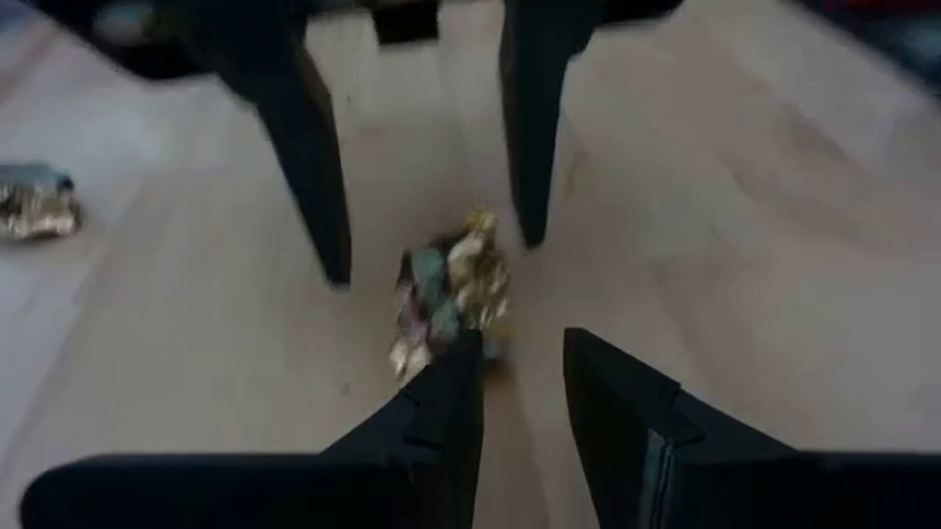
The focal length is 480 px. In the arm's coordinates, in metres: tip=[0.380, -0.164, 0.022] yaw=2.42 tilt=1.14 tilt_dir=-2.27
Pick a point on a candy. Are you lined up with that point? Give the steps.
Candy: at (449, 301)
Where the gripper would land if lowered straight down: (516, 397)
Gap right in the picture ≈ -0.015 m
Gap up in the picture ≈ 0.016 m
Picture right, in the arm's axes = (cos(yaw), sin(yaw)) = (cos(2.42), sin(2.42)) = (-0.751, 0.661)
Picture up, in the arm's axes = (-sin(yaw), cos(yaw)) = (-0.661, -0.751)
Move = gap right · picture right + gap up · picture up = -0.015 · (-0.751, 0.661) + 0.016 · (-0.661, -0.751) = (0.001, -0.022) m
Goal = tip + move = (0.380, -0.164) + (0.001, -0.022) = (0.381, -0.186) m
Length of the move = √(0.001² + (-0.022)²) = 0.022 m
Lined up (within 0.02 m)? 0.022 ≥ 0.02, so no
